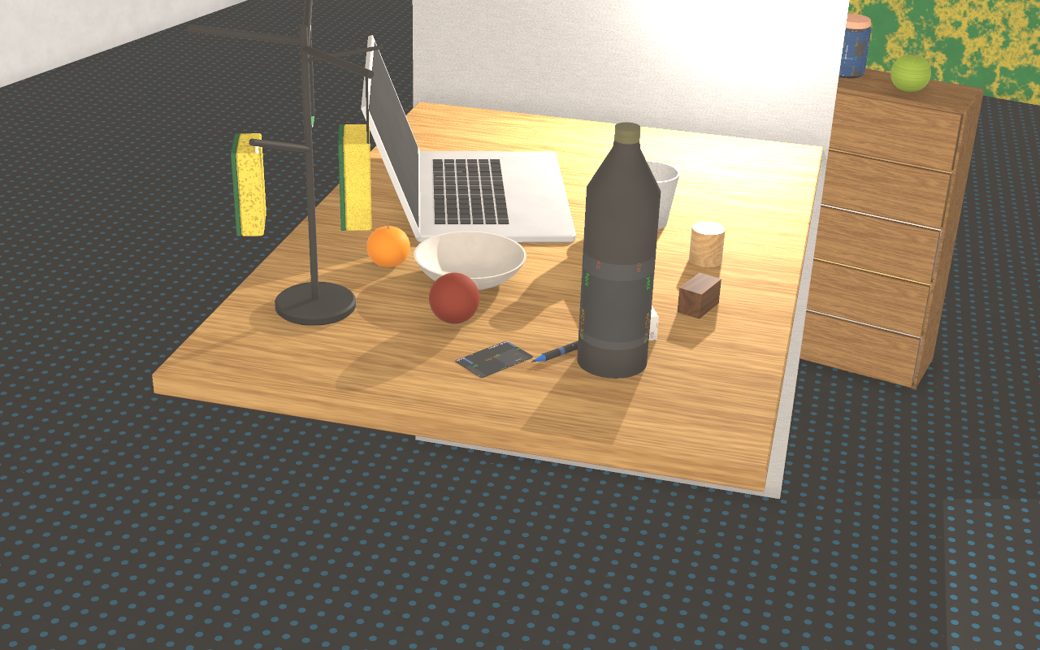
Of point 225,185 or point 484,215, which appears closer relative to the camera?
point 484,215

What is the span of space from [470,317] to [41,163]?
2.86 m

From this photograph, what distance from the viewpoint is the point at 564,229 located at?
6.885 ft

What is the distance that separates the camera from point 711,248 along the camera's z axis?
6.589ft

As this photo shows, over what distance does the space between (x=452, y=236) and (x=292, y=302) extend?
0.897 ft

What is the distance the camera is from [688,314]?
1.89 metres

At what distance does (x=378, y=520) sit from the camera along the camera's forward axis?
2721 mm

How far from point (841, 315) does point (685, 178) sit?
1.04 metres

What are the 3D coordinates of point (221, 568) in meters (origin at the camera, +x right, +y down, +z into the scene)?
(-0.547, 0.446, 2.577)

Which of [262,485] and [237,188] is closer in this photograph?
[237,188]

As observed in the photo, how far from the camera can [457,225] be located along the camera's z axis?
2.10 metres

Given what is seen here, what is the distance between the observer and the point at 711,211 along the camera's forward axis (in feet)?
7.23

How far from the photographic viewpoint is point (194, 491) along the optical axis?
9.146 feet

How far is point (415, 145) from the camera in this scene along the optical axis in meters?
2.33

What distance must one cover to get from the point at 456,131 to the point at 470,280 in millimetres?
724

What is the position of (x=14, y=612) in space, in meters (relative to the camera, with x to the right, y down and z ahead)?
(-0.882, 0.501, 2.453)

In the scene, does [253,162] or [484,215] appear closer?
[253,162]
